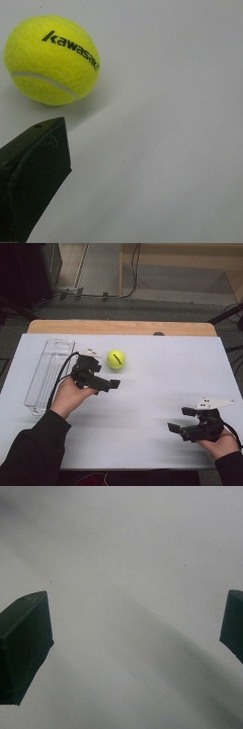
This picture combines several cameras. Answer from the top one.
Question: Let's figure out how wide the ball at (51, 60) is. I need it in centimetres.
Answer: 6.2

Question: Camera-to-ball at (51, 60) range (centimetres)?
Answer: 14.1

